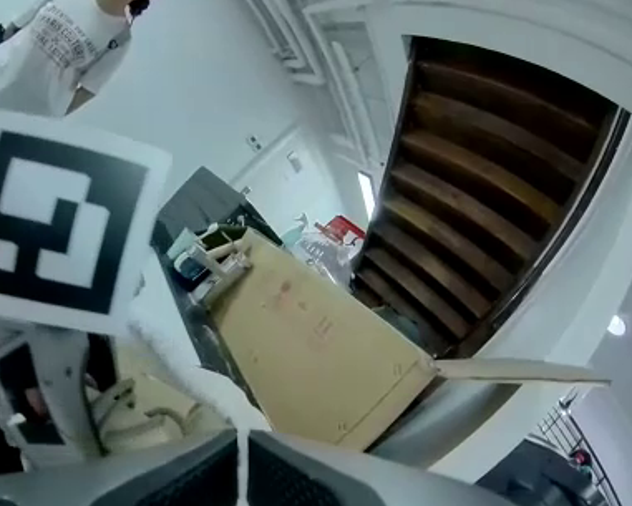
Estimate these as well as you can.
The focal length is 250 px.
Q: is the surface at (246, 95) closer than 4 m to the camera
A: yes
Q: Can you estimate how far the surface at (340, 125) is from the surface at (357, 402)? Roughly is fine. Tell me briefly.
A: It comes to 3.6 m.
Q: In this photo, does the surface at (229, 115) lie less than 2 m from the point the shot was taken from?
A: no
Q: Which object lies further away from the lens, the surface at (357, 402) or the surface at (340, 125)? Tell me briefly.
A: The farther one is the surface at (340, 125).
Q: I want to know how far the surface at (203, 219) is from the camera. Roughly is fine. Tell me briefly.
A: Depth: 1.0 m.
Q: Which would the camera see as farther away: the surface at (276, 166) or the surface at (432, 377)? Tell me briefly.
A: My answer is the surface at (276, 166).
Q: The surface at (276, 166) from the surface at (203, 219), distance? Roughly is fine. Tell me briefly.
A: Around 2.3 m.
